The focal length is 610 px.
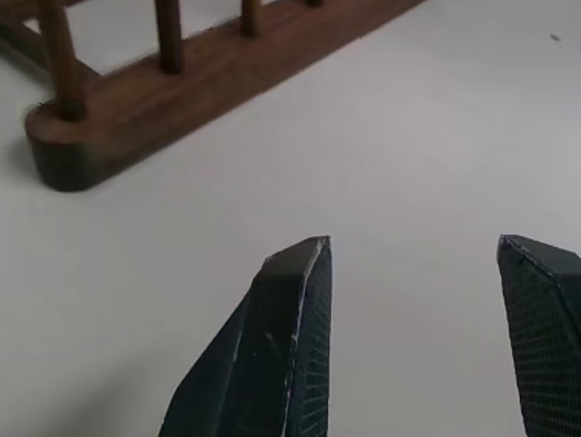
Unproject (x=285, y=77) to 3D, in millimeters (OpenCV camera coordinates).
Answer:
(-1, -57, 243)

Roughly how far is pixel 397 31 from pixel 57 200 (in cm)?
16.7

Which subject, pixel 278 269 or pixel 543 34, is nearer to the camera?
pixel 278 269

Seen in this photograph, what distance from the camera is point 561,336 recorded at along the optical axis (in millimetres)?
71

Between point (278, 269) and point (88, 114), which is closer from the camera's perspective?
point (278, 269)

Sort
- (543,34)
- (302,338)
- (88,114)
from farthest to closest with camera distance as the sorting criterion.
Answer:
(543,34) → (88,114) → (302,338)

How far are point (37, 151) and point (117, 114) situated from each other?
2.5cm

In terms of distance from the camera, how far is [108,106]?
7.74 inches

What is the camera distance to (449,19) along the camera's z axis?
285 millimetres

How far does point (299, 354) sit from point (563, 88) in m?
0.224

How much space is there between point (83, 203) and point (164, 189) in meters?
0.024

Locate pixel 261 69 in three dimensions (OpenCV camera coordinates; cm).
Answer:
(-1.1, -5.7, 23.2)

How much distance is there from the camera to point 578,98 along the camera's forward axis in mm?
244

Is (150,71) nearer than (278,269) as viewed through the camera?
No

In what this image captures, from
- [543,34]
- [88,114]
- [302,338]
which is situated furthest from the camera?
[543,34]

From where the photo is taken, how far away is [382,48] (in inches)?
10.33

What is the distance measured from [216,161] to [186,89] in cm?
2.6

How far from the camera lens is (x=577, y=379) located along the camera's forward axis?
67 millimetres

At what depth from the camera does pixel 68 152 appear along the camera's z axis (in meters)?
0.185

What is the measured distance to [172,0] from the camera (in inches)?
7.81

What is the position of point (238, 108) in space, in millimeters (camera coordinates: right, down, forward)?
(-19, -41, 226)

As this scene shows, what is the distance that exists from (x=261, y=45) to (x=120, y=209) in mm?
85

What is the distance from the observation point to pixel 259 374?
0.225ft
